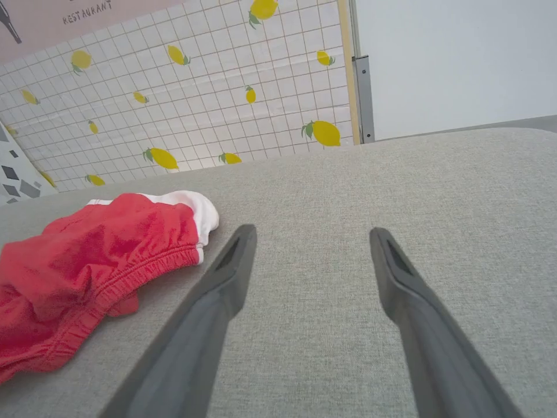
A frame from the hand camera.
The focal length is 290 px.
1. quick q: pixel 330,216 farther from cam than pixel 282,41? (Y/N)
N.
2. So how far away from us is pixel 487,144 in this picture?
About 310 millimeters.
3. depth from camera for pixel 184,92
About 830 millimeters.
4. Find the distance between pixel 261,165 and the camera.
About 386 millimeters.
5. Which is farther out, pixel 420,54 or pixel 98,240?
Pixel 420,54.
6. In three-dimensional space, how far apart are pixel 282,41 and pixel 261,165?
About 471 millimeters.
